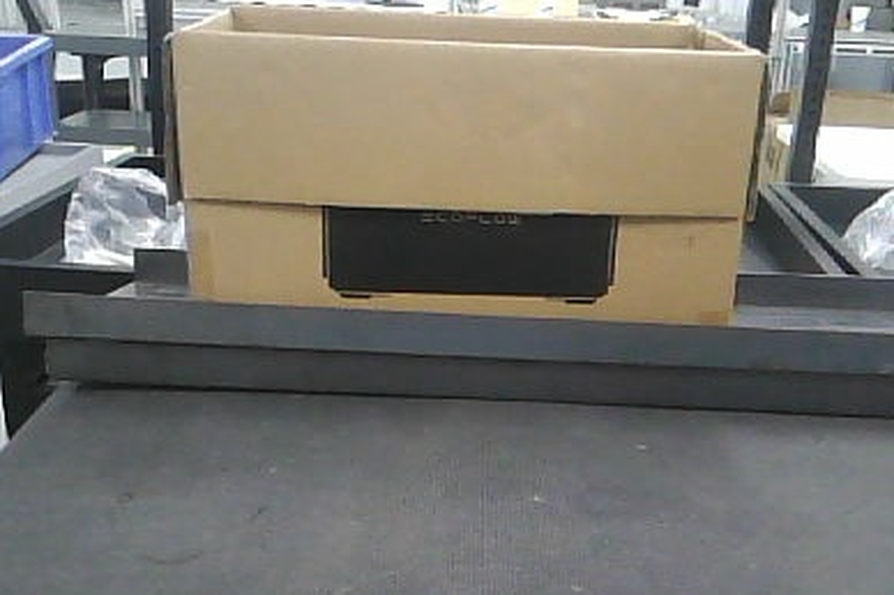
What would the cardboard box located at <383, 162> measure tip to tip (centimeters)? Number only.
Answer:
45.2
